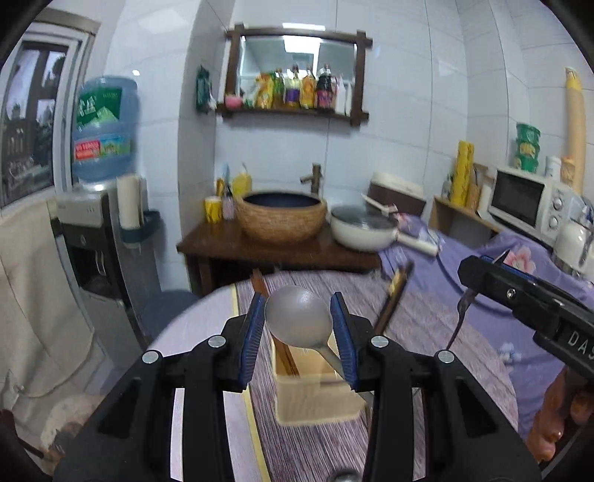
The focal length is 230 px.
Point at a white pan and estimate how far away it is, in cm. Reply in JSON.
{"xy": [362, 230], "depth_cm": 81.0}
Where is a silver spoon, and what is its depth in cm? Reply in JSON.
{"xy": [297, 318], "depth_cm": 12.2}
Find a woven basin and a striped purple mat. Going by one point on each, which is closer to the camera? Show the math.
Woven basin: pixel (281, 215), depth ≈ 80.6 cm
Striped purple mat: pixel (426, 322), depth ≈ 49.5 cm
Comparison: 49.5 < 80.6
Answer: striped purple mat
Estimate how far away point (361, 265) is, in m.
0.831
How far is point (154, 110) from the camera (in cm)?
66.5
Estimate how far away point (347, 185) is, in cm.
120.1
